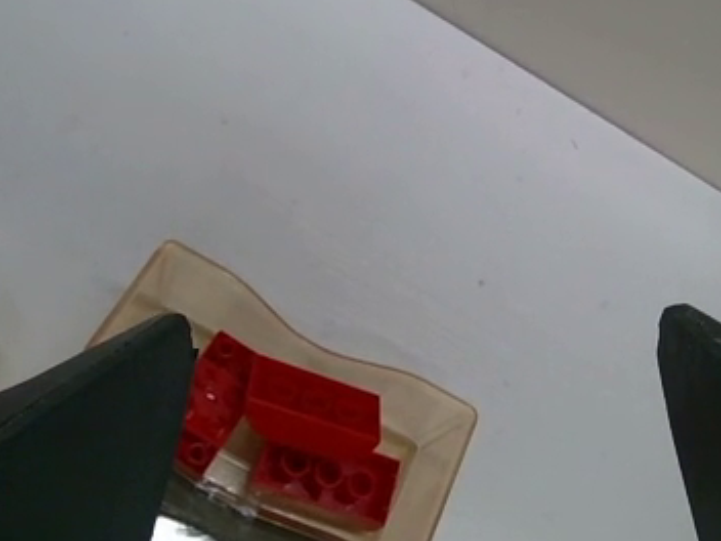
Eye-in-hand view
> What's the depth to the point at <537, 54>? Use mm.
534 millimeters
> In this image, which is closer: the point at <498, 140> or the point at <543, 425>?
the point at <543, 425>
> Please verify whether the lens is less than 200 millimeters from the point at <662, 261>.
no
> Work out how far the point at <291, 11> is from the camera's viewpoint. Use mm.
510 millimeters
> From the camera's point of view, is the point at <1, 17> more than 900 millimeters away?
no
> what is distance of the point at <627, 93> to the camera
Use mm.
525 millimeters
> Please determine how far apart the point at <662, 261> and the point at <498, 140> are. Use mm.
135 millimeters
